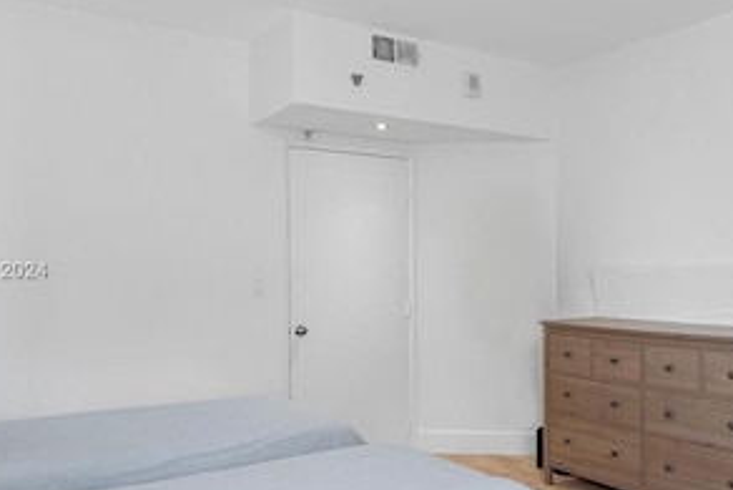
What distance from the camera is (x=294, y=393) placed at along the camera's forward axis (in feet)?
15.3

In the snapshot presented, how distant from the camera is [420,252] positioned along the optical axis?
5084 mm

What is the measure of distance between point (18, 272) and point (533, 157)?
3028 millimetres

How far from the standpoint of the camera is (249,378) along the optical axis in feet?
14.8

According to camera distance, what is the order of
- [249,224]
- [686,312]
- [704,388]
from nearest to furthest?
[704,388] < [686,312] < [249,224]

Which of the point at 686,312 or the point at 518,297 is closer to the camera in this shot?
the point at 686,312

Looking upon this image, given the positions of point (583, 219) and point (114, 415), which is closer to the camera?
point (114, 415)

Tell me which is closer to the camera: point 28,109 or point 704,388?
point 704,388

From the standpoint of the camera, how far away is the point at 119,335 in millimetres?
4225

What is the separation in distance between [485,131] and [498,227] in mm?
706

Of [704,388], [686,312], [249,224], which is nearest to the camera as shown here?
[704,388]

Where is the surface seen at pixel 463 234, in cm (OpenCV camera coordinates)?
(68, -7, 503)

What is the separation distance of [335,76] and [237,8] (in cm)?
57

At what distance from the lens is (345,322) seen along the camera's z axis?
484cm

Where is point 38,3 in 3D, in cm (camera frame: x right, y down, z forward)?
(-154, -118, 414)

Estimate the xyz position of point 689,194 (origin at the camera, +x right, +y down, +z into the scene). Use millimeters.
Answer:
(1815, -287, 3890)

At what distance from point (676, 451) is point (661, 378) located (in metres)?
0.36

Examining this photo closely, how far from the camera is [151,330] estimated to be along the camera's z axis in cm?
429

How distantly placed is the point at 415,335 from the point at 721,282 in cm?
214

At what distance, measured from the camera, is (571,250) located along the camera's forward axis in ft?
15.8

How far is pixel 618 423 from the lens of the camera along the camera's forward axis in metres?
3.68

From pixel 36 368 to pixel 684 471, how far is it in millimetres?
3207

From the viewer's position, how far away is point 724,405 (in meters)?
3.08
